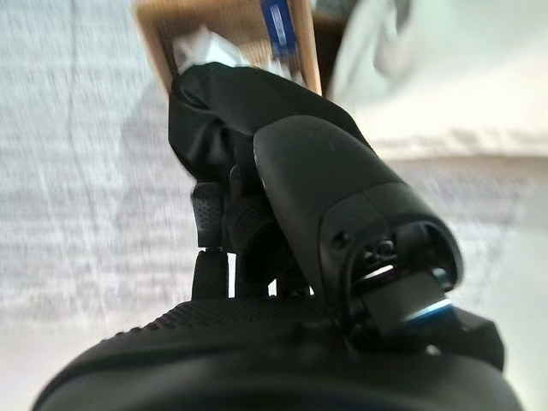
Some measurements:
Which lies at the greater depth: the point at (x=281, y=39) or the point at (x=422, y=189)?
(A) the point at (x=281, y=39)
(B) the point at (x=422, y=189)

B

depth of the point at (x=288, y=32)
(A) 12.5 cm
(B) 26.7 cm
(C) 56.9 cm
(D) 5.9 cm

C

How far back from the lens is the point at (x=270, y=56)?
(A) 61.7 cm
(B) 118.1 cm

A

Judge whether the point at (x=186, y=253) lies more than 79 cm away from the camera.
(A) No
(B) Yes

B

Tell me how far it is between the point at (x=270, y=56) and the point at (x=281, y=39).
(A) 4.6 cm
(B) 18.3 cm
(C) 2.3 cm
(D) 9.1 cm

A

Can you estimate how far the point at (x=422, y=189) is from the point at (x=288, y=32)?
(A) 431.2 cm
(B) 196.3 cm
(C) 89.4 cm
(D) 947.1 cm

C

